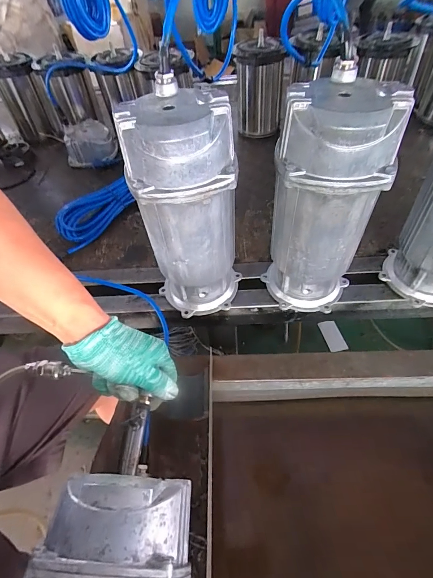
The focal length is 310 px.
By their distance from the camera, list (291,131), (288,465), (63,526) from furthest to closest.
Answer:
1. (288,465)
2. (291,131)
3. (63,526)

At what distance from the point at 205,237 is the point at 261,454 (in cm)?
41.3

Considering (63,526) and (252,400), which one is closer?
(63,526)

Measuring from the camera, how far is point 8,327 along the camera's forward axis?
1.898 ft

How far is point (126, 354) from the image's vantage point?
0.345 metres

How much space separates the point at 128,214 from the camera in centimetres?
68.6

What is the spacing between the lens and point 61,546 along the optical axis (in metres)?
0.249

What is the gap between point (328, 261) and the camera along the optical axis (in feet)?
1.371

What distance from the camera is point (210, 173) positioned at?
33.4cm

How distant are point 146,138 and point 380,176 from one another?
0.240m

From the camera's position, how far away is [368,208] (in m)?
0.368

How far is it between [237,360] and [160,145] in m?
0.307

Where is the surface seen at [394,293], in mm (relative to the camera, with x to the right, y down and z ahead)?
(294, 7, 516)

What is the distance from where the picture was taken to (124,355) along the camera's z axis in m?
0.343

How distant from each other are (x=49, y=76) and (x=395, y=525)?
3.987ft

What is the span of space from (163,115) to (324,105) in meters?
0.160

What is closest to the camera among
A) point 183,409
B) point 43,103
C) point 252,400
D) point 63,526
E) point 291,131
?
point 63,526

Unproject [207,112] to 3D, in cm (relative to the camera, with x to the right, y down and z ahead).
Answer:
(-0.9, -17.3, 30.8)

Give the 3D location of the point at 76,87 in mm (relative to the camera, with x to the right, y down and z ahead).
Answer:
(-383, -550, 858)

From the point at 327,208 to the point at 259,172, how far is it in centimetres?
44.7

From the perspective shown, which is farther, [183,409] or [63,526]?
[183,409]

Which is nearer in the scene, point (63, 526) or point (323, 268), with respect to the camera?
point (63, 526)

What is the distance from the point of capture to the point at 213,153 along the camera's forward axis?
1.060 ft
